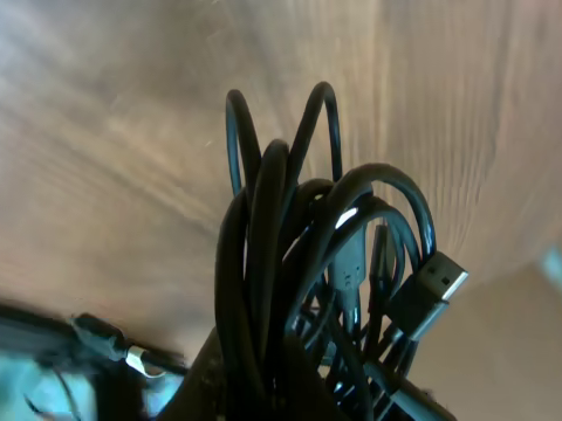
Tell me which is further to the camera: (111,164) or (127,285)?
(127,285)

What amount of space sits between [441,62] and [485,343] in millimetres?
781

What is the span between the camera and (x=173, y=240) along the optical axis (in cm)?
33.6

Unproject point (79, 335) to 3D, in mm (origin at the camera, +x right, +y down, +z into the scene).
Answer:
(-216, 133, 393)

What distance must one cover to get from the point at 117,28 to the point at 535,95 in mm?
350

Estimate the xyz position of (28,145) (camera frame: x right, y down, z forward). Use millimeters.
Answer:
(-145, -37, 209)

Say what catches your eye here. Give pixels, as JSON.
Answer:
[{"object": "black USB plug", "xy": [436, 290]}]

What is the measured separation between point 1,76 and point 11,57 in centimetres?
1.2

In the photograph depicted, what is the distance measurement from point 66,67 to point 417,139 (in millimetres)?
277

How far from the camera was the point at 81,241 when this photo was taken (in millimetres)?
292

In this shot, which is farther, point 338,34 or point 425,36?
point 425,36

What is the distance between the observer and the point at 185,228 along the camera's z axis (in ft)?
1.07

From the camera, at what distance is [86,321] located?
39.2 centimetres

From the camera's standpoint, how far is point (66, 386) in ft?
1.37

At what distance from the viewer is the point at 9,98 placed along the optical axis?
18.5cm

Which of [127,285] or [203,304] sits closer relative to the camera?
[127,285]

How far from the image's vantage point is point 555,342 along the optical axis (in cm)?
82.5

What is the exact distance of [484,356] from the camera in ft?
2.77
